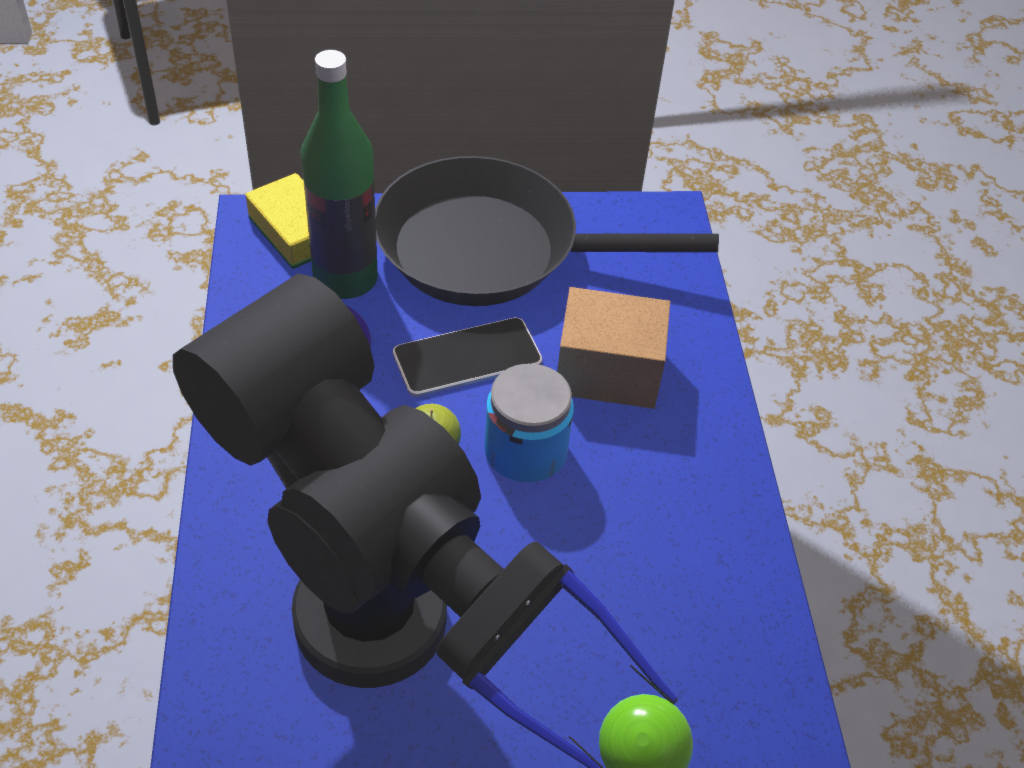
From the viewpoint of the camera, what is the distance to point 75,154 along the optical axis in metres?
2.952

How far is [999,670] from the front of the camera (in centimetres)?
218.5

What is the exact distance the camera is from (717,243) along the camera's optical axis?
4.667 ft

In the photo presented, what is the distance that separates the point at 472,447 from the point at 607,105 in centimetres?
79.9

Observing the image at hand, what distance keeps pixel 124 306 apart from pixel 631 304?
5.302ft

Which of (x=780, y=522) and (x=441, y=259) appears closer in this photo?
(x=780, y=522)

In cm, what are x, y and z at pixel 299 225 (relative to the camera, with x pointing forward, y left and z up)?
(145.1, 24.9, 18.6)

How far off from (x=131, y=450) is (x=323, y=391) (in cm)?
155.9

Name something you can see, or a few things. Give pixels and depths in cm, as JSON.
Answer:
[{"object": "bottle", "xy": [339, 187], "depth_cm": 130.6}, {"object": "pan", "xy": [492, 230], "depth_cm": 151.6}]

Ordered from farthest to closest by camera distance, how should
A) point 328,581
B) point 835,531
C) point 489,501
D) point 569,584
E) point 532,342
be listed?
point 835,531, point 532,342, point 489,501, point 328,581, point 569,584

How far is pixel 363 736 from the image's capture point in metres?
1.089

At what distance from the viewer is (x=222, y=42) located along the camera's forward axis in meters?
3.275

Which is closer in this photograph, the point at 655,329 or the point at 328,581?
the point at 328,581

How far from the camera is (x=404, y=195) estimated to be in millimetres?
1514

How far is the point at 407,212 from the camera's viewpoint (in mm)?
1520

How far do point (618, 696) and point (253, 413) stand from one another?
1.444 ft

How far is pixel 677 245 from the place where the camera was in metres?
1.432

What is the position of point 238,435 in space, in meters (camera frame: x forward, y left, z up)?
(0.961, 0.212, -0.040)
